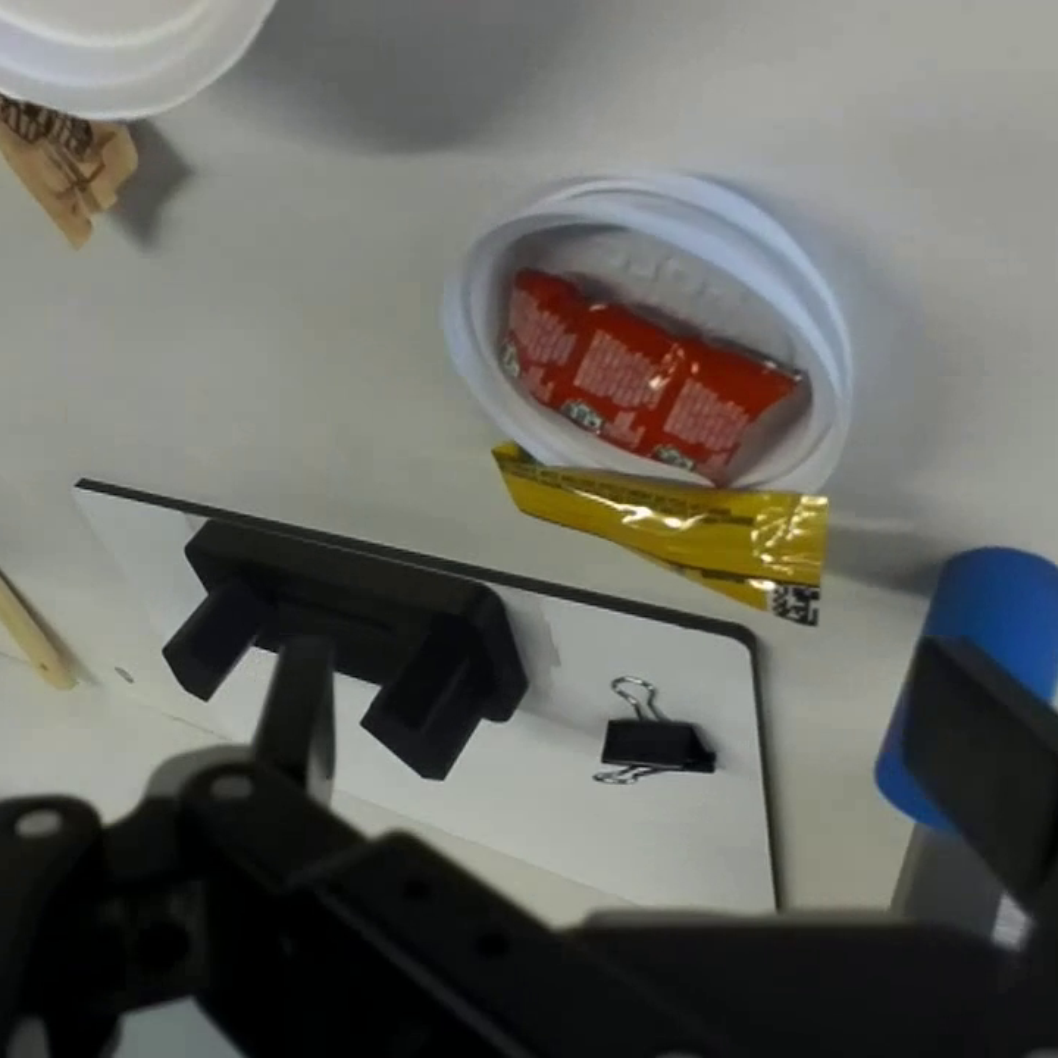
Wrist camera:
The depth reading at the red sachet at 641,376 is 0.243 m.
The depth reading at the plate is 0.226 m.
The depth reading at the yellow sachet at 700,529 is 0.259 m.
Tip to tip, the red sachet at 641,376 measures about 0.067 m.
